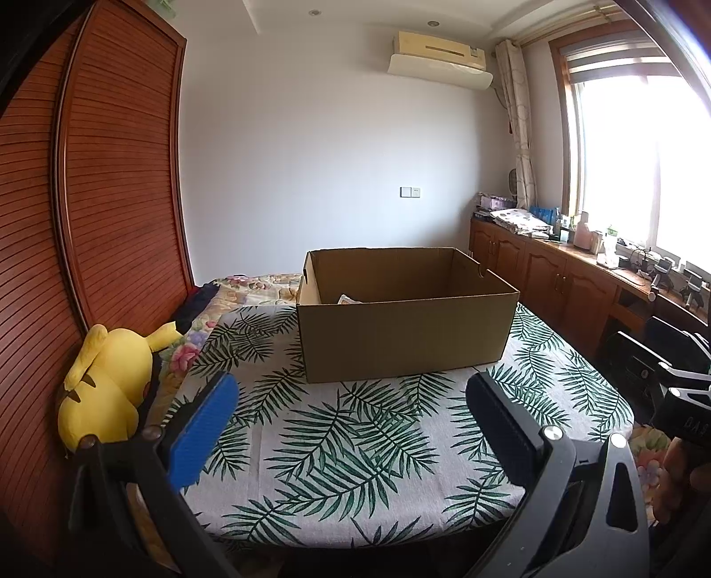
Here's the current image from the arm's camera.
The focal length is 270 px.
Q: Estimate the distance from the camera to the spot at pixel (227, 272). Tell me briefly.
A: Approximately 2.19 m.
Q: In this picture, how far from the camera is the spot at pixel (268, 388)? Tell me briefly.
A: It's 0.35 m away.
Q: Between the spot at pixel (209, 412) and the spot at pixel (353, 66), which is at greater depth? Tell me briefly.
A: The spot at pixel (353, 66) lies farther out.
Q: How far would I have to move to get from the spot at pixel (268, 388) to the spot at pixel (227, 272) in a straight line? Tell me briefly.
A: Close to 2.11 m.
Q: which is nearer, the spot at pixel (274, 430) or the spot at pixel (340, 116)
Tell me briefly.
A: That's the spot at pixel (274, 430).
